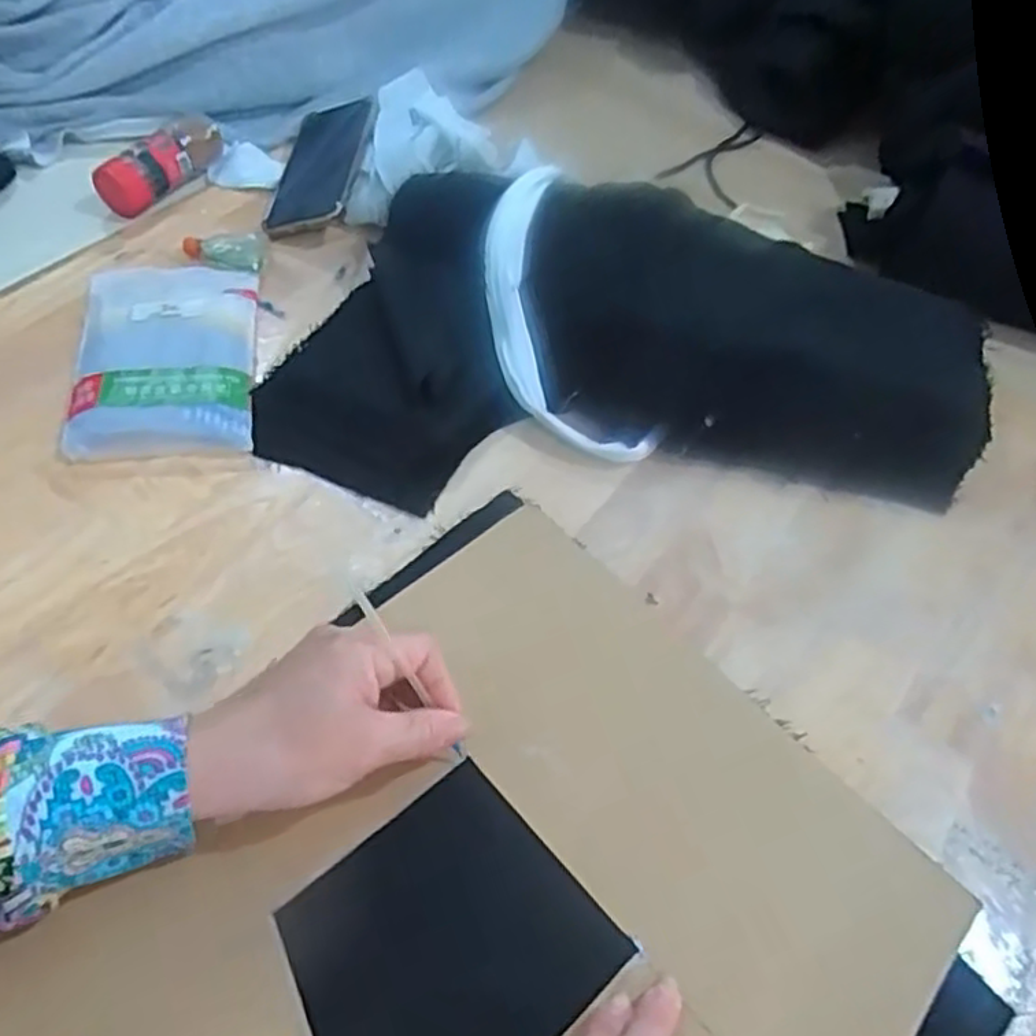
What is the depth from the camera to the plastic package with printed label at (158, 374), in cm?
56.0
